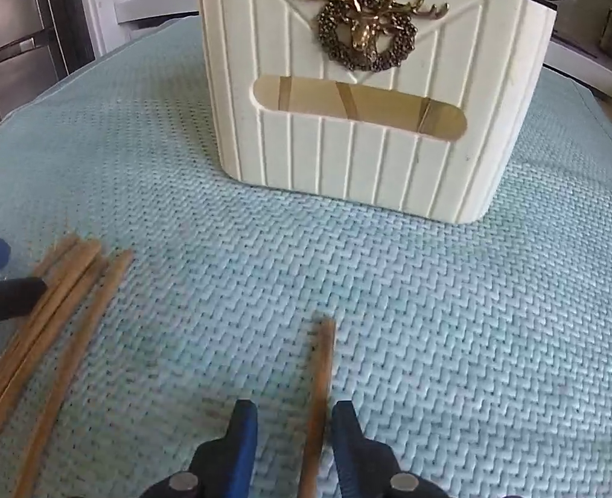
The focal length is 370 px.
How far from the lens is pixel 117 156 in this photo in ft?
0.79

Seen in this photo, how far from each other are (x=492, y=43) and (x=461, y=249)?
0.10 m

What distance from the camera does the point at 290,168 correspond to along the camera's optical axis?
19.1 centimetres

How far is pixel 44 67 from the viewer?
0.70 m

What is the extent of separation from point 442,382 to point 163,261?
0.13 meters

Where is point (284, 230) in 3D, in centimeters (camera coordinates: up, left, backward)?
(0.9, 1.0, -18.0)

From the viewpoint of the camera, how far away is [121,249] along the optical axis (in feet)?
0.58

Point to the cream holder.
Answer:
[371, 100]

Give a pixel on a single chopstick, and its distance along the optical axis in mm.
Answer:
(312, 439), 113 mm

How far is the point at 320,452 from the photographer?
0.11 meters

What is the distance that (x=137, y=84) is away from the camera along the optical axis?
0.34m

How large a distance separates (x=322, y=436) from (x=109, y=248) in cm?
14.1

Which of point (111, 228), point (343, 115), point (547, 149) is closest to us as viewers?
point (343, 115)

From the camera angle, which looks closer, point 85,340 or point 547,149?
point 85,340

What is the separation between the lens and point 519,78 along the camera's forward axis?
0.411 ft

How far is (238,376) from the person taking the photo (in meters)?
0.13

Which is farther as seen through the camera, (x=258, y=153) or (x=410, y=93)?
(x=258, y=153)

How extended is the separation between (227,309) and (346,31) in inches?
4.89

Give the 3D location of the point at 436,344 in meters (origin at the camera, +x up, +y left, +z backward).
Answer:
(-0.037, -0.053, -0.141)
